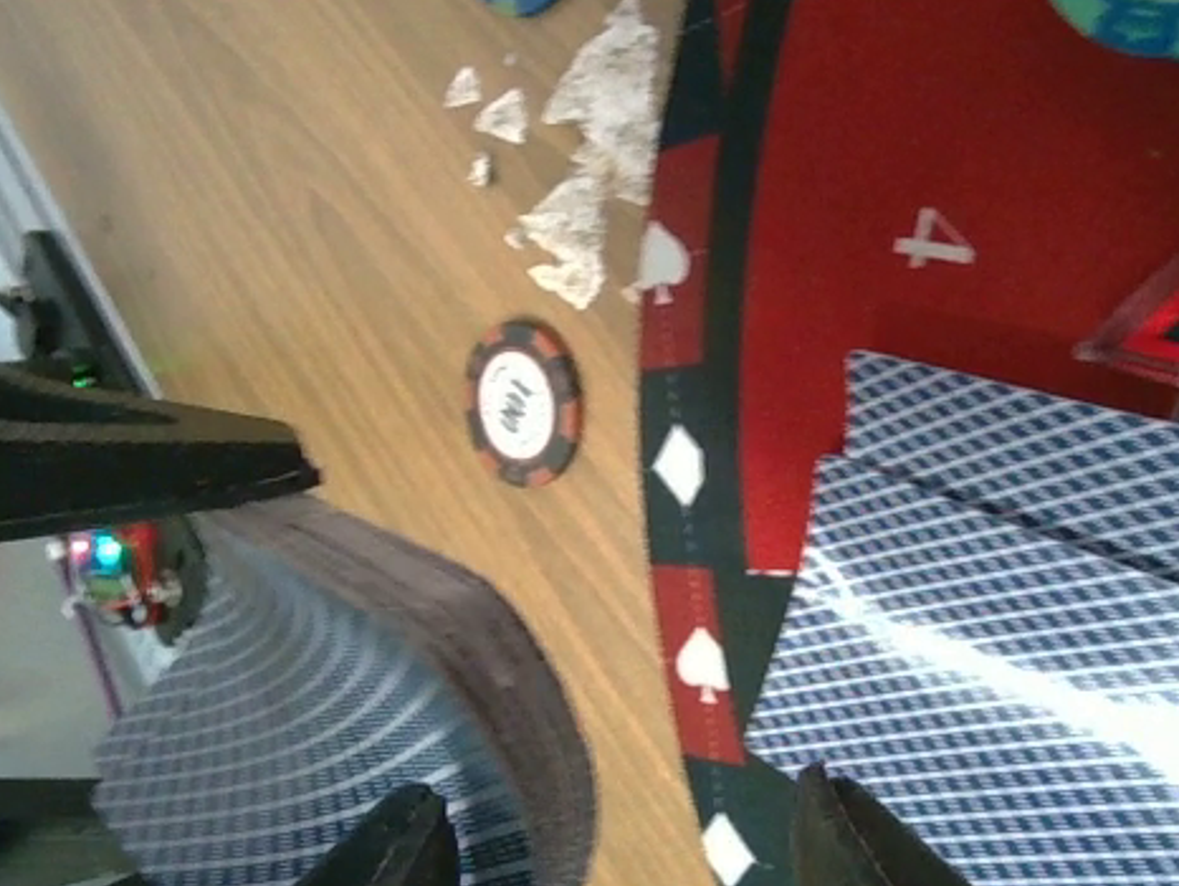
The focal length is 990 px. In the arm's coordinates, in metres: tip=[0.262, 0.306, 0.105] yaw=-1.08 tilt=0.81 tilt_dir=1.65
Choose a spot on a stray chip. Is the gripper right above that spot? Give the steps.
Stray chip: at (524, 401)
Spot straight below the gripper: (1005, 629)
Offset right in the picture ≈ -0.117 m
Offset up in the picture ≈ 0.031 m
Picture right, in the arm's axes = (cos(yaw), sin(yaw)) = (cos(-1.08), sin(-1.08)) = (0.471, -0.882)
Picture up, in the arm's axes = (-sin(yaw), cos(yaw)) = (0.882, 0.471)
Move = offset right × picture right + offset up × picture up = -0.117 × (0.471, -0.882) + 0.031 × (0.882, 0.471) = (-0.028, 0.118) m
Goal = tip + move = (0.262, 0.306) + (-0.028, 0.118) = (0.234, 0.424) m
Distance to move = √((-0.028)² + 0.118²) = 0.121 m
Lined up (within 0.02 m)? 0.121 ≥ 0.02, so no
